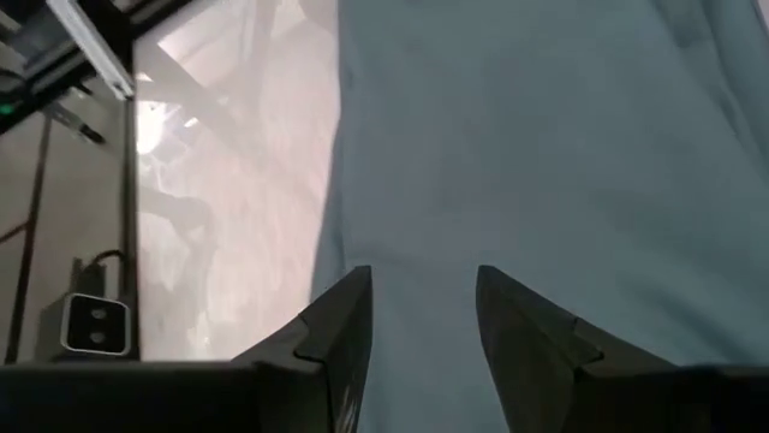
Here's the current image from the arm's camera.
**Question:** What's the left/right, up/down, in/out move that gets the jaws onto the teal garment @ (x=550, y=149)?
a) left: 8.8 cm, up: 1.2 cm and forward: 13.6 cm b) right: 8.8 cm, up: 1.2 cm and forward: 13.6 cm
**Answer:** b

